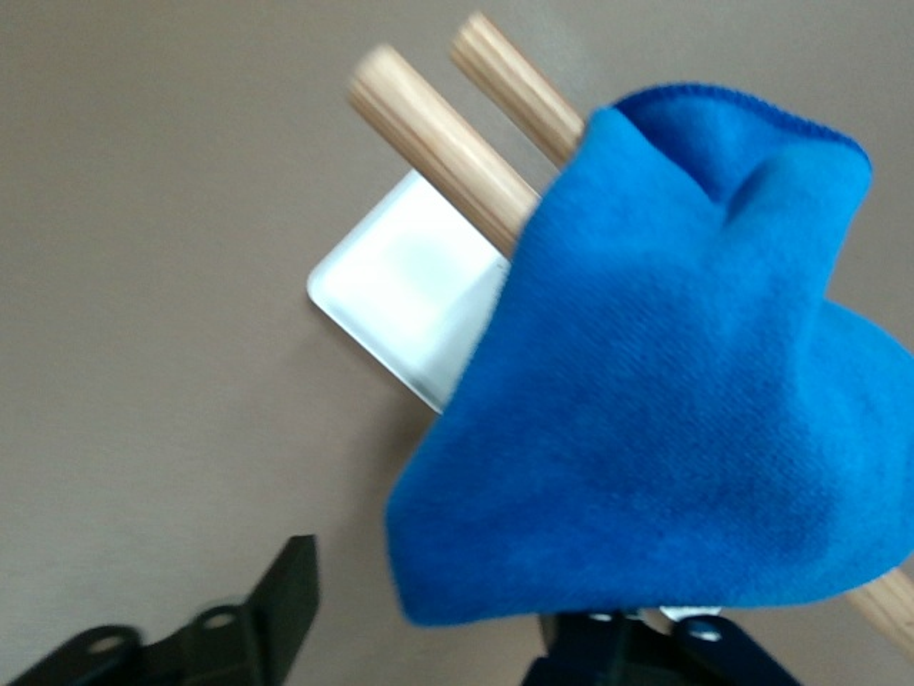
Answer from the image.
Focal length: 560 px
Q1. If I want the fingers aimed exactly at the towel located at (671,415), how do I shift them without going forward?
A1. 48 mm to the right, 56 mm up

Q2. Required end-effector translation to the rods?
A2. 4 mm to the right, 110 mm up, 42 mm back

